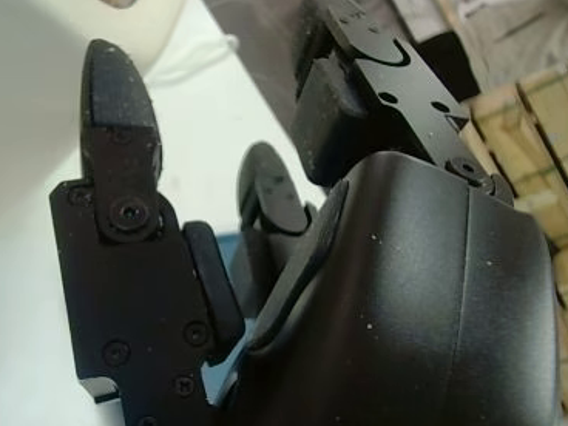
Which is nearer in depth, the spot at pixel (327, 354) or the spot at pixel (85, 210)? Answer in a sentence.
Of the spot at pixel (327, 354) and the spot at pixel (85, 210), nearest the camera position is the spot at pixel (327, 354).
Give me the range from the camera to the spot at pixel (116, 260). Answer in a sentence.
The camera is separated from the spot at pixel (116, 260) by 76 mm.
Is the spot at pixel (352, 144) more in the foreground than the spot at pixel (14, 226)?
Yes.
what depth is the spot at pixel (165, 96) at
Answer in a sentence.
From the lens, the spot at pixel (165, 96) is about 458 mm away.
